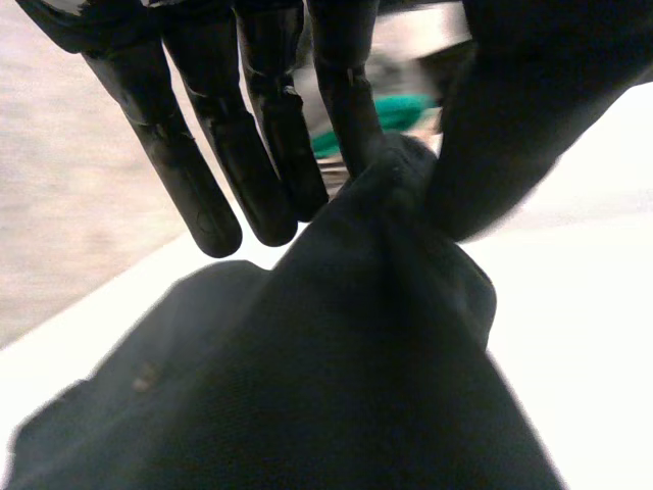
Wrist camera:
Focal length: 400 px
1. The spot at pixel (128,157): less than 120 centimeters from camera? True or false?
True
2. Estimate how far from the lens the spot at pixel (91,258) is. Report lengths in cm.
Approx. 65.1 centimeters
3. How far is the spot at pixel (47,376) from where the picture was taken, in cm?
Approx. 39.3 centimeters
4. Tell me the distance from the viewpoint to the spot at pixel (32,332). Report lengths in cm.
Approx. 57.4 centimeters
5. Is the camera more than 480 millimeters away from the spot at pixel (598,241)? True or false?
False
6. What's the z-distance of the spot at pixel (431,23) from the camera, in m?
Approx. 1.749 meters
